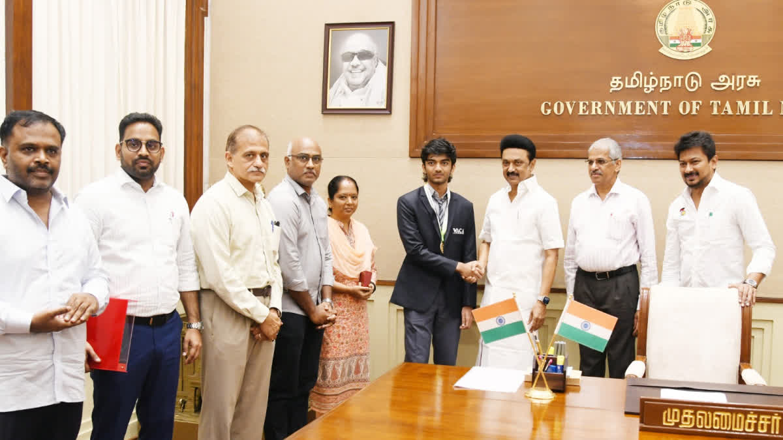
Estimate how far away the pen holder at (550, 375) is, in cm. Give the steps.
Opposite edges: (554, 354), (554, 392)
True size ≈ 13.1 cm
Size in the image = 392 − 354 = 38 px
Focal length ≈ 660 px
Depth = focal length × true size / size in the image = 660 × 13.1 / 38 = 227.5 cm
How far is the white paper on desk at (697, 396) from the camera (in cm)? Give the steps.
Opposite edges: (660, 393), (726, 398)
True size ≈ 20.8 cm
Size in the image = √((726 − 660)² + (398 − 393)²) = 66 px
Depth = focal length × true size / size in the image = 660 × 20.8 / 66 = 208.0 cm
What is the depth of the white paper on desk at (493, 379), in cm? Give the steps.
Opposite edges: (461, 377), (524, 382)
True size ≈ 23.1 cm
Size in the image = √((524 − 461)² + (382 − 377)²) = 63 px
Depth = focal length × true size / size in the image = 660 × 23.1 / 63 = 242.0 cm
